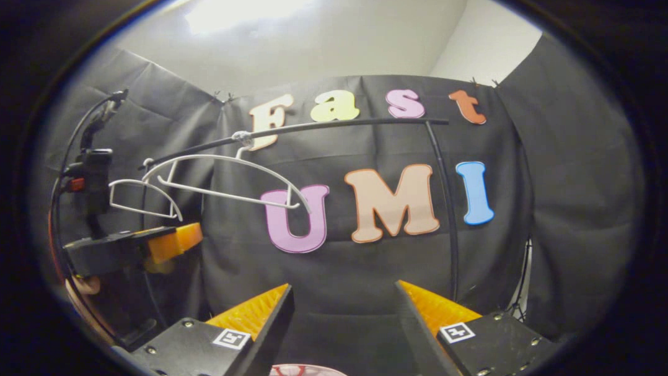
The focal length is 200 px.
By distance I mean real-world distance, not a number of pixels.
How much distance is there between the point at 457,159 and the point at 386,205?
40.6cm

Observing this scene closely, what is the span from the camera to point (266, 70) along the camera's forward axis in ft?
5.296

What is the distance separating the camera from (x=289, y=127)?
437mm

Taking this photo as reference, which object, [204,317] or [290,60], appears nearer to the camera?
[204,317]

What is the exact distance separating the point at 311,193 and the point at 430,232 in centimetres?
50.1

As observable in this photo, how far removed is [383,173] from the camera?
759mm

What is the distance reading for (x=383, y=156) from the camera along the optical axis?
783 millimetres

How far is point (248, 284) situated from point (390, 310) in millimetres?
605

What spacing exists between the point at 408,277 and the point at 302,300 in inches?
16.90

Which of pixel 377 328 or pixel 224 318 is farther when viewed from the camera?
pixel 377 328

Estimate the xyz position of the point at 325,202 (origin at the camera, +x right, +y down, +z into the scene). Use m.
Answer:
(-0.033, 0.066, 0.771)

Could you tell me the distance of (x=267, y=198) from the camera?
32.44 inches

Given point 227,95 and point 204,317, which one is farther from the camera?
point 227,95

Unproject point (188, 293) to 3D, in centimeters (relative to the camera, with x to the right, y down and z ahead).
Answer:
(-68.6, 52.8, 59.8)

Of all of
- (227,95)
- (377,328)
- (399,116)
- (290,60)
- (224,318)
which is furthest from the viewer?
(290,60)

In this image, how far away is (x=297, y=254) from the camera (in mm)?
731

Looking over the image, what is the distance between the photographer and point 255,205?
814mm

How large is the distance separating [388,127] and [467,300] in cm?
92.4

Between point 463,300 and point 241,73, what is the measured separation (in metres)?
2.547

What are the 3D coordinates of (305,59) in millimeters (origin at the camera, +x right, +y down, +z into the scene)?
(-293, -1492, 1584)

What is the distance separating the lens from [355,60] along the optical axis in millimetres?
1618

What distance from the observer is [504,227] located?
61.4cm

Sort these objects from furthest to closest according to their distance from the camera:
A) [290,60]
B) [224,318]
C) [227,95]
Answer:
[290,60] > [227,95] > [224,318]
